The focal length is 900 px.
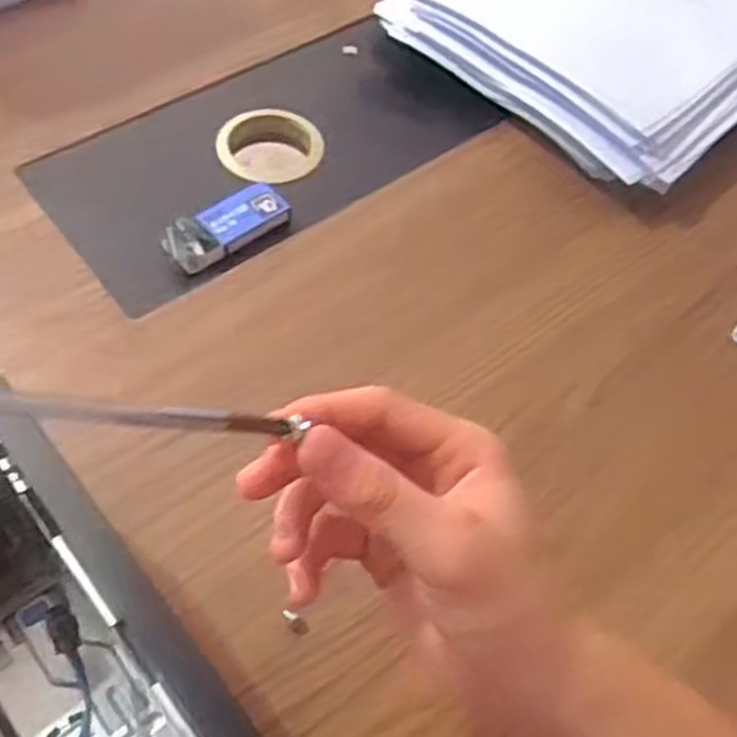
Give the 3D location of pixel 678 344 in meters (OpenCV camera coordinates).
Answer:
(0.182, -0.015, 0.535)

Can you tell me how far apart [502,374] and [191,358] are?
0.573 ft

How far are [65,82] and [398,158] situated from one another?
244 millimetres

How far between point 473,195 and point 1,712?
0.398 m

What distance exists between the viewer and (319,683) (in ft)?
1.349

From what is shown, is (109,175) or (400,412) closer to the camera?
(400,412)

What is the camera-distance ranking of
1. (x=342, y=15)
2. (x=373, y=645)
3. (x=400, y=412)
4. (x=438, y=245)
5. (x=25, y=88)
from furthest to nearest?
(x=342, y=15), (x=25, y=88), (x=438, y=245), (x=373, y=645), (x=400, y=412)

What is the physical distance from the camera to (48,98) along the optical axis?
2.022ft

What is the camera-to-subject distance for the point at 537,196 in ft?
1.956

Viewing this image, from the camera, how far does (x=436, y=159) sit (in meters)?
0.611

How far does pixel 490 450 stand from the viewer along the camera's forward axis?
32.2cm

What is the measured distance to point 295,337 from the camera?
19.89 inches

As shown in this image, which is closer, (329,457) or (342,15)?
(329,457)

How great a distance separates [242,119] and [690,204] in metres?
0.310

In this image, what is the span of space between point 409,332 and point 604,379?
11.3 cm

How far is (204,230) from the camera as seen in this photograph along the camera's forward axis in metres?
0.540

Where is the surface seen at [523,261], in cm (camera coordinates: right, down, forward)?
(9.6, -6.7, 56.1)

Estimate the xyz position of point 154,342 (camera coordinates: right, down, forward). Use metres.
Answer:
(-0.119, -0.015, 0.496)

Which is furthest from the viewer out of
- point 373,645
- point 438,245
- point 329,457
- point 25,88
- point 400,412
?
point 25,88

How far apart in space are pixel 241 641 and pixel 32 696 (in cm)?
9.2

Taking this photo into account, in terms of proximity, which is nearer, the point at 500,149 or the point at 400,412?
the point at 400,412

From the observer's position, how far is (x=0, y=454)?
1.172 feet

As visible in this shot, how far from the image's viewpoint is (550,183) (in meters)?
0.608
